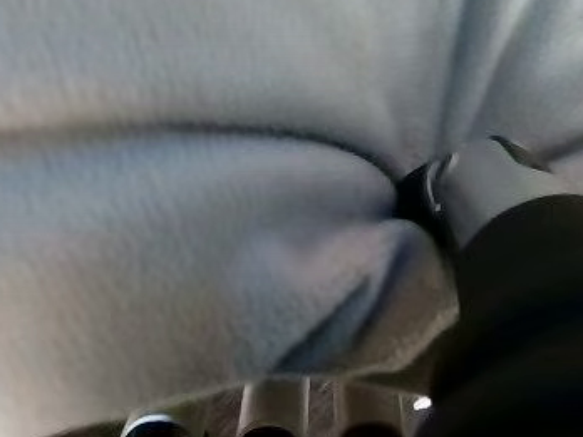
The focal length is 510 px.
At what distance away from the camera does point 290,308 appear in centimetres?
8.0

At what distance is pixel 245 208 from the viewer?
0.262ft

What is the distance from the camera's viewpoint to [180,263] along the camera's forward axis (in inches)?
3.05

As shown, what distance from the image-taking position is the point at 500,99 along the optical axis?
0.327 ft

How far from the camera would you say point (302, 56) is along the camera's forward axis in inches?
3.32

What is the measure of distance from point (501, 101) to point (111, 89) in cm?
7.2

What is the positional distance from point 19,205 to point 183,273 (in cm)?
2.4

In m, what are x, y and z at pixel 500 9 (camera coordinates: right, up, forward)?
(0.040, 0.040, 0.097)

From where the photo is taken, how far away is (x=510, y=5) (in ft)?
0.32

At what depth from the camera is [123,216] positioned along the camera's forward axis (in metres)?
0.07

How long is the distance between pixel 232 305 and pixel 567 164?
7.0 centimetres

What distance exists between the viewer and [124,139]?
76 mm

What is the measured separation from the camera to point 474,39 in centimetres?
9.9

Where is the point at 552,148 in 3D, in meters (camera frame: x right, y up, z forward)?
(0.052, 0.014, 0.099)

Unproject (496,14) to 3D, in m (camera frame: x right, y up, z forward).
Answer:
(0.040, 0.039, 0.097)
